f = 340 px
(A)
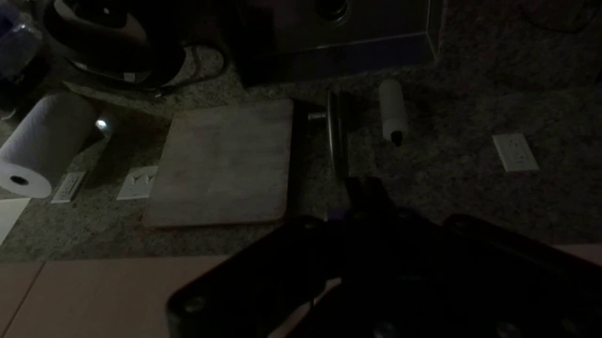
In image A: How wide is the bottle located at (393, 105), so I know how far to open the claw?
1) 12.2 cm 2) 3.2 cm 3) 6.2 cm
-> 3
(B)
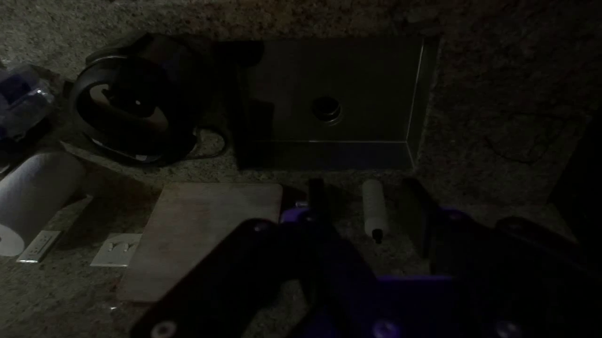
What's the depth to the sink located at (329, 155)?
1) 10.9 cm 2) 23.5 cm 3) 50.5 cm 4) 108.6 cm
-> 4
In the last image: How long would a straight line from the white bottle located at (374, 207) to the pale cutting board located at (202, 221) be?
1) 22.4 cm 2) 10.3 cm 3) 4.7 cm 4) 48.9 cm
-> 4
